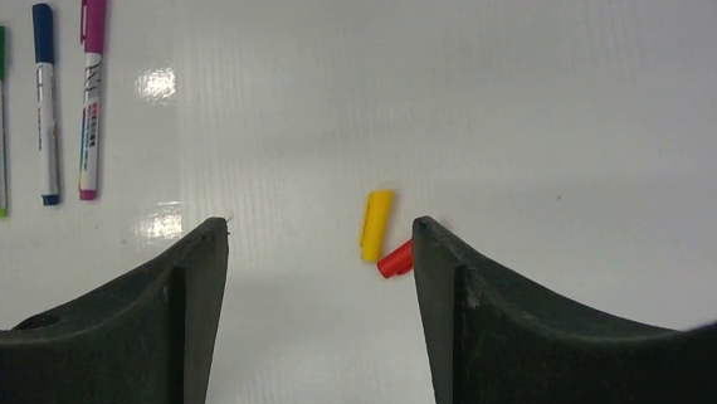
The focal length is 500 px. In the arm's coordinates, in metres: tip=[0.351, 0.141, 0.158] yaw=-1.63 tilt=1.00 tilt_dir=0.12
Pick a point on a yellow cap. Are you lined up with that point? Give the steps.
Yellow cap: pixel (380, 200)
Spot straight below the gripper: (387, 221)
Offset right in the picture: about -0.004 m
Offset up in the picture: about 0.011 m
Picture right, in the arm's axes = (cos(yaw), sin(yaw)) = (cos(-1.63), sin(-1.63)) = (-0.059, -0.998)
Picture up, in the arm's axes = (-sin(yaw), cos(yaw)) = (0.998, -0.059)
Move = offset right * picture right + offset up * picture up = -0.004 * (-0.059, -0.998) + 0.011 * (0.998, -0.059) = (0.011, 0.003) m
New position = tip + move = (0.351, 0.141) + (0.011, 0.003) = (0.362, 0.144) m
Length of the move = sqrt(0.011^2 + 0.003^2) = 0.011 m
Lined up (within 0.02 m)? 0.011 < 0.02, so yes
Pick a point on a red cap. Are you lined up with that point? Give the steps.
Red cap: pixel (396, 263)
Spot straight below the gripper: (387, 221)
Offset right in the picture: about 0.005 m
Offset up in the picture: about -0.024 m
Picture right, in the arm's axes = (cos(yaw), sin(yaw)) = (cos(-1.63), sin(-1.63)) = (-0.059, -0.998)
Picture up, in the arm's axes = (-sin(yaw), cos(yaw)) = (0.998, -0.059)
Move = offset right * picture right + offset up * picture up = 0.005 * (-0.059, -0.998) + (-0.024) * (0.998, -0.059) = (-0.024, -0.004) m
New position = tip + move = (0.351, 0.141) + (-0.024, -0.004) = (0.327, 0.137) m
Length of the move = sqrt((-0.024)^2 + (-0.004)^2) = 0.024 m
Lined up (within 0.02 m)? 0.024 >= 0.02, so no
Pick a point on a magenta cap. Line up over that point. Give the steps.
Magenta cap: pixel (94, 4)
Spot straight below the gripper: (387, 221)
Offset right in the picture: about -0.193 m
Offset up in the picture: about 0.147 m
Picture right, in the arm's axes = (cos(yaw), sin(yaw)) = (cos(-1.63), sin(-1.63)) = (-0.059, -0.998)
Picture up, in the arm's axes = (-sin(yaw), cos(yaw)) = (0.998, -0.059)
Move = offset right * picture right + offset up * picture up = -0.193 * (-0.059, -0.998) + 0.147 * (0.998, -0.059) = (0.158, 0.184) m
New position = tip + move = (0.351, 0.141) + (0.158, 0.184) = (0.509, 0.325) m
Length of the move = sqrt(0.158^2 + 0.184^2) = 0.243 m
Lined up before the move (within 0.02 m)? 0.243 >= 0.02, so no
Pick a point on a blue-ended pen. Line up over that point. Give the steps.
Blue-ended pen: pixel (42, 11)
Spot straight below the gripper: (387, 221)
Offset right in the picture: about -0.237 m
Offset up in the picture: about 0.146 m
Picture right, in the arm's axes = (cos(yaw), sin(yaw)) = (cos(-1.63), sin(-1.63)) = (-0.059, -0.998)
Picture up, in the arm's axes = (-sin(yaw), cos(yaw)) = (0.998, -0.059)
Move = offset right * picture right + offset up * picture up = -0.237 * (-0.059, -0.998) + 0.146 * (0.998, -0.059) = (0.160, 0.228) m
New position = tip + move = (0.351, 0.141) + (0.160, 0.228) = (0.511, 0.369) m
Length of the move = sqrt(0.160^2 + 0.228^2) = 0.279 m
Lined up before the move (within 0.02 m)? 0.279 >= 0.02, so no
